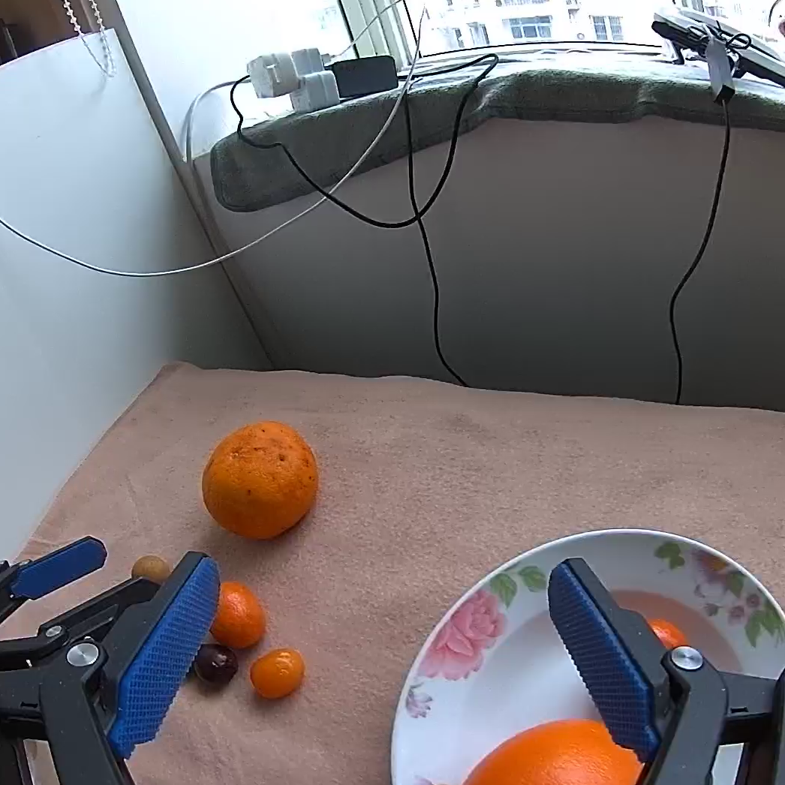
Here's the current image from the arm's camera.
the large orange near <263, 474> width across = 7 cm
range to the dark round fruit near <217, 664> = 21 cm
greater camera distance (the plate, the large orange near <263, 474>) = The large orange
